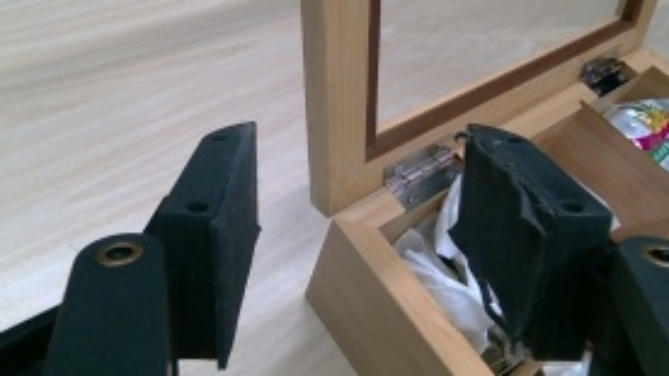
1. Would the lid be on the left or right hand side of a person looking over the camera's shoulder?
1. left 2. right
2. right
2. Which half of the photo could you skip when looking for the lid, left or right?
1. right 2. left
2. left
